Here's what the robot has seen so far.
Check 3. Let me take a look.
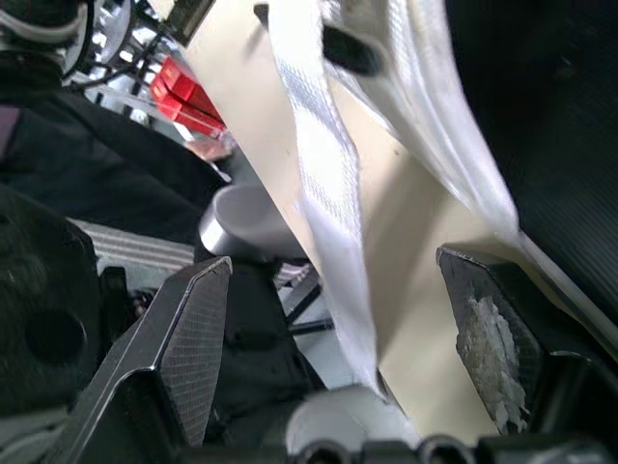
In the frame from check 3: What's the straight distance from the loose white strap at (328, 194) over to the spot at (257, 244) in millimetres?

Approx. 282mm.

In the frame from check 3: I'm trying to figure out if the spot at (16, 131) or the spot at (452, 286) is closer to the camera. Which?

The spot at (452, 286).

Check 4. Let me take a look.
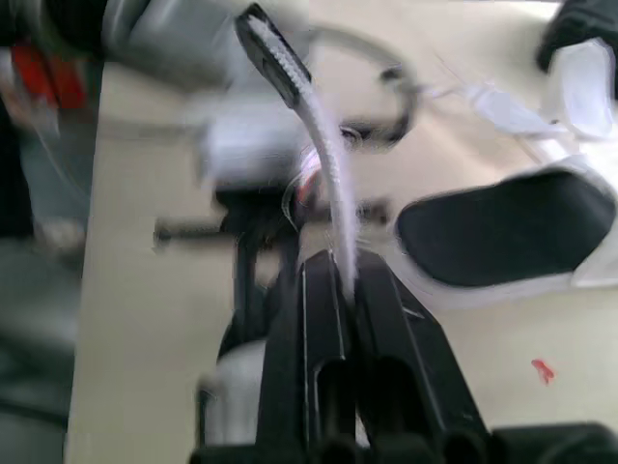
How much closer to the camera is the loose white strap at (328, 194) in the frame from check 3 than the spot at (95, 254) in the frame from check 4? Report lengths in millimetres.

133mm.

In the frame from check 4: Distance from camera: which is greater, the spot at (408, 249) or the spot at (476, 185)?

The spot at (476, 185).

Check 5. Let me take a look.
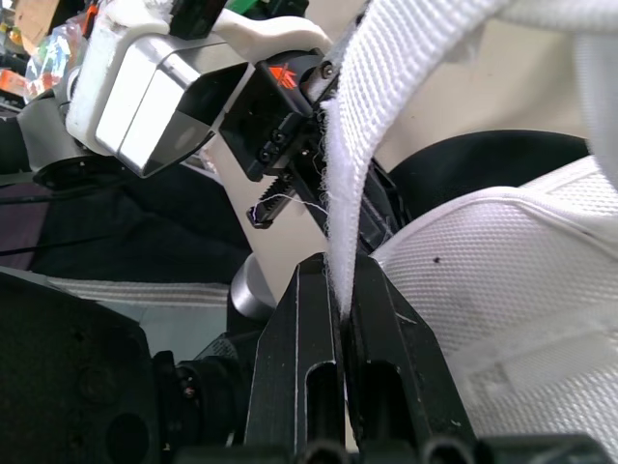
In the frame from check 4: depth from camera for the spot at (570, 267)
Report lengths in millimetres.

Approx. 224mm.

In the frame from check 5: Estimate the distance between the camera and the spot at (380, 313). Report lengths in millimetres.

Approx. 68mm.

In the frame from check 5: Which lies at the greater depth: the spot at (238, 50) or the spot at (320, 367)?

The spot at (238, 50).

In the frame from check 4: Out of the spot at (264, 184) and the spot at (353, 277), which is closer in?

The spot at (353, 277).

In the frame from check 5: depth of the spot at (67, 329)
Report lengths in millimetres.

Approx. 239mm.

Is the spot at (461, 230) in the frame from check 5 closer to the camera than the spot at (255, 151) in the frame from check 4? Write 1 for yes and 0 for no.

1

